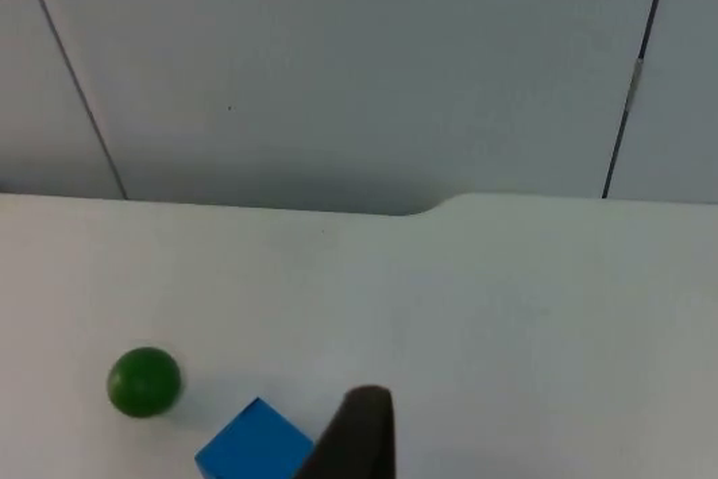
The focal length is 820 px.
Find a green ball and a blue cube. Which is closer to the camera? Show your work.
Green ball: pixel (143, 381), depth ~ 51.9 cm
Blue cube: pixel (255, 458), depth ~ 47.0 cm
Compare the depths: 47.0 < 51.9
Closer: blue cube
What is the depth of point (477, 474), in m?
0.519
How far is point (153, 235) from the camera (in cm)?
65.3
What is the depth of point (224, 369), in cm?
57.2
